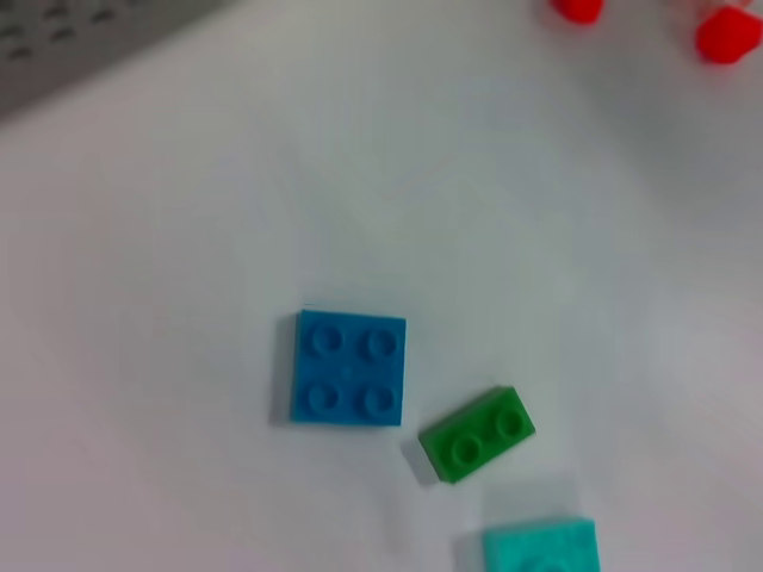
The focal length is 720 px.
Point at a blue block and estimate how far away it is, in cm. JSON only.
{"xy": [348, 366], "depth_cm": 20.6}
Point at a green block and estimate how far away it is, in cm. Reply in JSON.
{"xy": [477, 434], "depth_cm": 21.2}
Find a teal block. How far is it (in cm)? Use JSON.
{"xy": [540, 547], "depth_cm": 21.8}
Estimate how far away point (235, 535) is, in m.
0.200
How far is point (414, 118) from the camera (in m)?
0.228
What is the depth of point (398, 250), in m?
0.221
